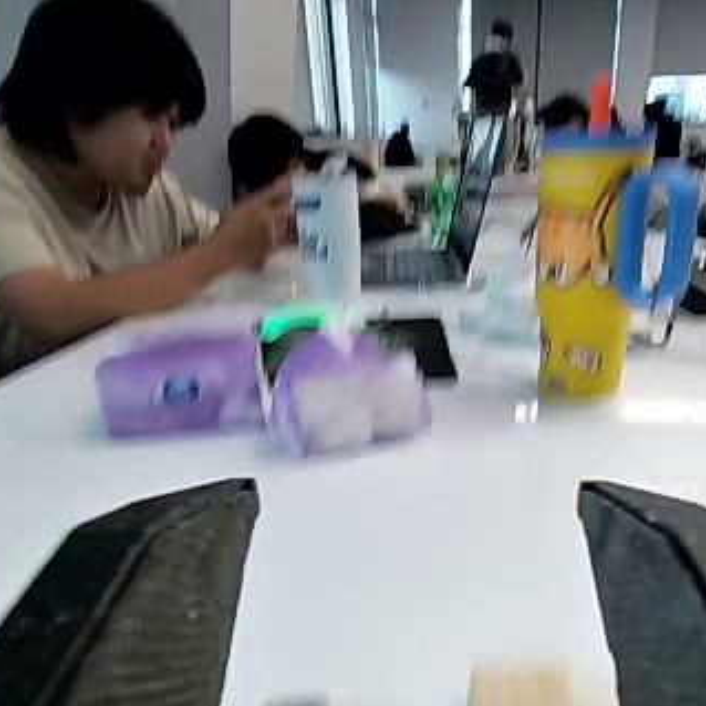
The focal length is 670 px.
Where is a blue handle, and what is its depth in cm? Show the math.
Pixel: (678, 182)
Edges: (650, 307), (664, 166)
Apparent size = √((664 - 650)² + (307 - 166)²) = 142 px
Actual size ≈ 9.5 cm
Distance = focal length · actual size / apparent size = 670 · 9.5 / 142 = 44.8 cm
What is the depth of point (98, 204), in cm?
103.0
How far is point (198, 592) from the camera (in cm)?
7.9
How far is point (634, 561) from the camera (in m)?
0.08
